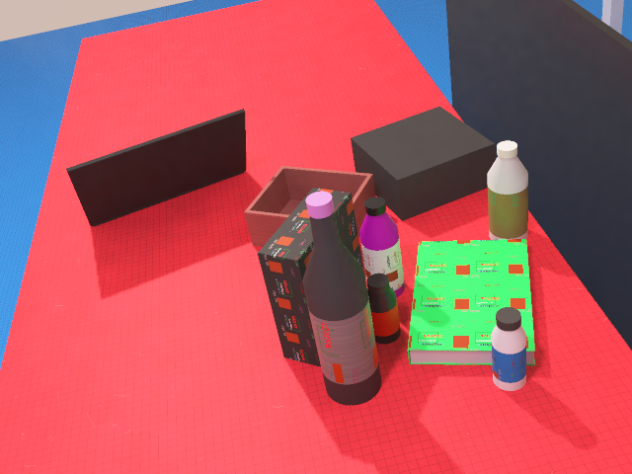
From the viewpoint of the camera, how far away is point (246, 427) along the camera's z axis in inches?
39.55

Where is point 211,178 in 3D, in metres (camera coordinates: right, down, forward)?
(-0.204, -0.115, 1.507)

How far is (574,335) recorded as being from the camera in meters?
1.043

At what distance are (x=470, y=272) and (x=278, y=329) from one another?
0.989 ft

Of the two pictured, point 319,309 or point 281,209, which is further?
point 281,209

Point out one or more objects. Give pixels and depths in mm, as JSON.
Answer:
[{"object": "bottle", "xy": [383, 309], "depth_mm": 1050}, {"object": "book", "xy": [467, 299], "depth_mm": 1094}]

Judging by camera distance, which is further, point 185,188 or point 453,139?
point 185,188

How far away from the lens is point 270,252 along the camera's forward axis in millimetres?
984

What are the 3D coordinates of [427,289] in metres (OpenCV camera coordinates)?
(0.163, 0.077, 1.125)

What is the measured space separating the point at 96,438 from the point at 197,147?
57.0 cm

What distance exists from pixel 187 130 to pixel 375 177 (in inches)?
13.40

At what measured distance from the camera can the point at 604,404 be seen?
0.943m

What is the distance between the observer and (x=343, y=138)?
5.219ft

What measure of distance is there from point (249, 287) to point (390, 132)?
401mm

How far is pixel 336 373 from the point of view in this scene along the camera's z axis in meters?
0.976

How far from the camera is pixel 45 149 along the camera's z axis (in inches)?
149.95

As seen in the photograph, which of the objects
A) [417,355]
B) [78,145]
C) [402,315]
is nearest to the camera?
[417,355]

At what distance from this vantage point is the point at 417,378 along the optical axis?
102.5cm
